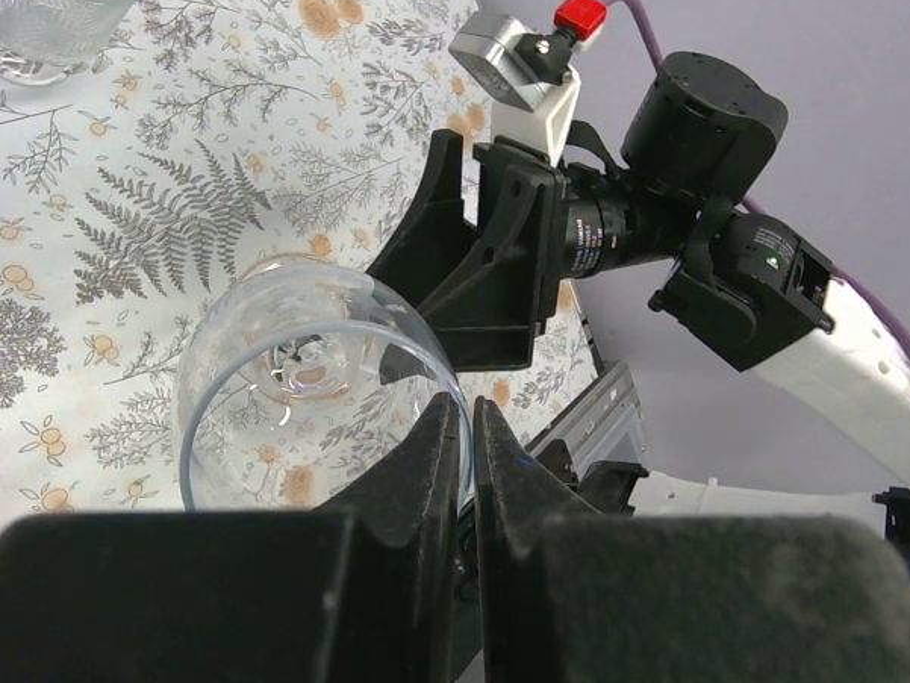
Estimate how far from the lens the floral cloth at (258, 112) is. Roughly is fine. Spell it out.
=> eighteen inches
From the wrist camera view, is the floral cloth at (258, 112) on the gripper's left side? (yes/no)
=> yes
